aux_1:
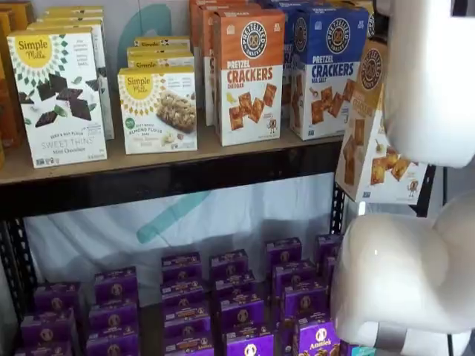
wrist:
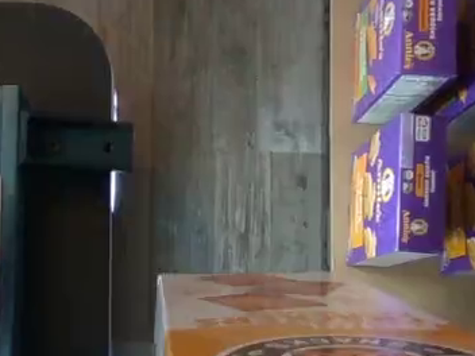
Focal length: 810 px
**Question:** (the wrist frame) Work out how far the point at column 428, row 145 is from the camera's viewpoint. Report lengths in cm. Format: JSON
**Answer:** {"answer_cm": 82}

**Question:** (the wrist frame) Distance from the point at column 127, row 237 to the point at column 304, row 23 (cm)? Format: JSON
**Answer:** {"answer_cm": 38}

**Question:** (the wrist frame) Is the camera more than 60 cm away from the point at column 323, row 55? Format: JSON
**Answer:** {"answer": true}

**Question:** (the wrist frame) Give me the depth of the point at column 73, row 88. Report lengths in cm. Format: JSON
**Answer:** {"answer_cm": 73}

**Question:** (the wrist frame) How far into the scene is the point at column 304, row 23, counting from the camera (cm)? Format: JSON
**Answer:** {"answer_cm": 112}

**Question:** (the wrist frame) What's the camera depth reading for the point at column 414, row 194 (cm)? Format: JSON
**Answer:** {"answer_cm": 81}

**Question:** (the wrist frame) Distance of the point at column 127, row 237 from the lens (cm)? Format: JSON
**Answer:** {"answer_cm": 104}

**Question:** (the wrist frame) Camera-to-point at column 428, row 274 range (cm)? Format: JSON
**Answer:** {"answer_cm": 100}

